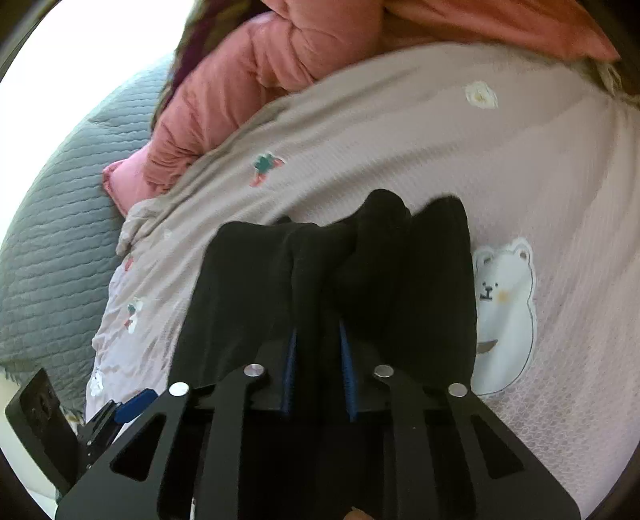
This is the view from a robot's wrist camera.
- distance from camera to the spot at pixel 189,92?
- ~36.2 centimeters.
- is the spot at pixel 126,221 nearer to camera compared to the spot at pixel 317,331
Answer yes or no.
- No.
- Can you tell how far the spot at pixel 168,241 is from the camera?
- ~45.5 centimeters.
